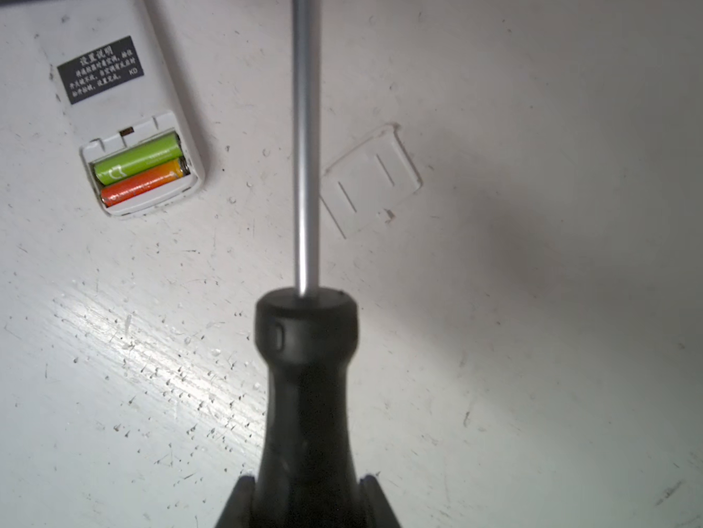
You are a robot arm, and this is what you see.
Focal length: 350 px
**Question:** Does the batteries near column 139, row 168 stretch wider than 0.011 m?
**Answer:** yes

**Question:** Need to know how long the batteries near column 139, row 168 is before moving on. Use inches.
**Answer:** 1.7 in

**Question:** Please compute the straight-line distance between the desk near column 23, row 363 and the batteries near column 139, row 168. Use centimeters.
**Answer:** 12.4 cm

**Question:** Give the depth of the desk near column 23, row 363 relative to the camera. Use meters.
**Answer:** 0.197 m

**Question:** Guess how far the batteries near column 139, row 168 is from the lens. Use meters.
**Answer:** 0.171 m

